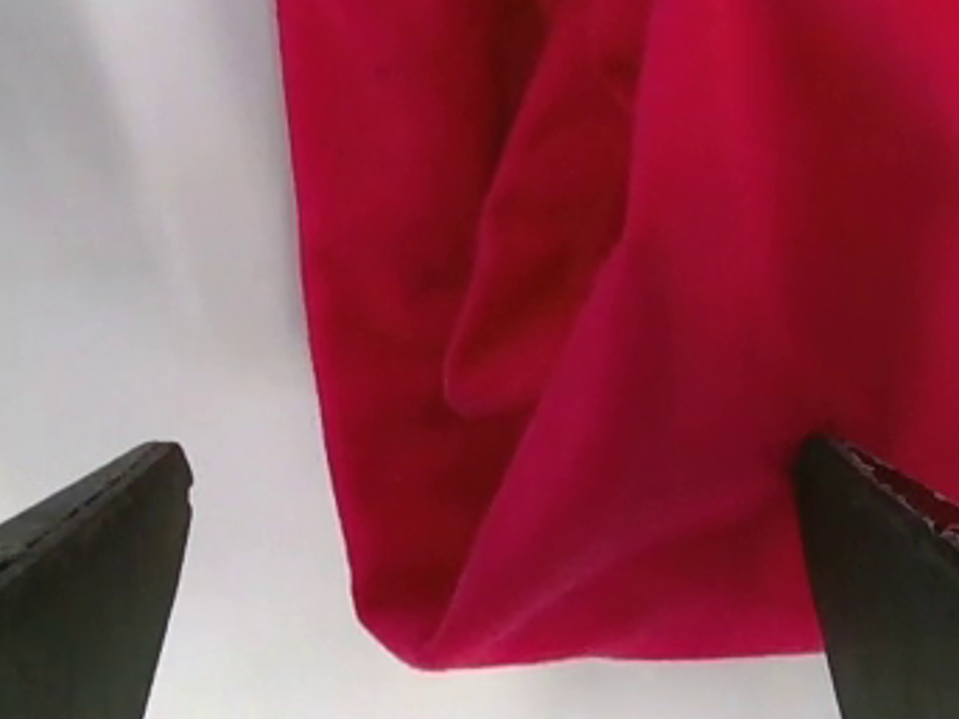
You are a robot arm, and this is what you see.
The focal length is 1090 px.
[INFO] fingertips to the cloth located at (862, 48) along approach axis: 0.035 m
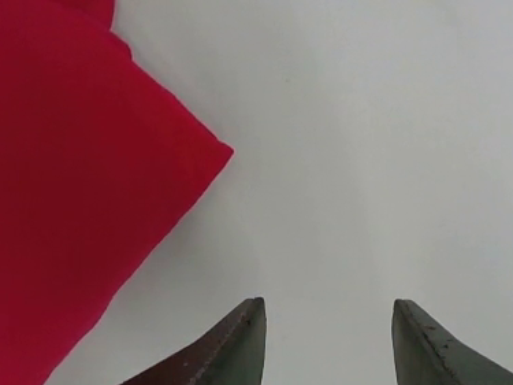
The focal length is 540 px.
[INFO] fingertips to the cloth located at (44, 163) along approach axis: 0.084 m
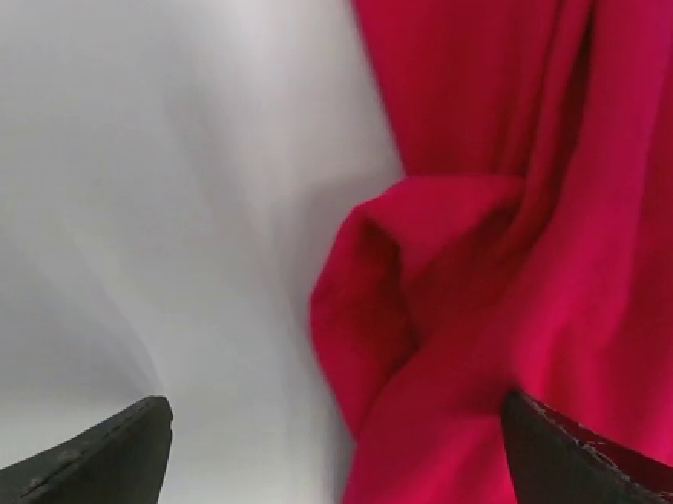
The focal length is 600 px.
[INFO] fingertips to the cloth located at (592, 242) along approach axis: 0.024 m
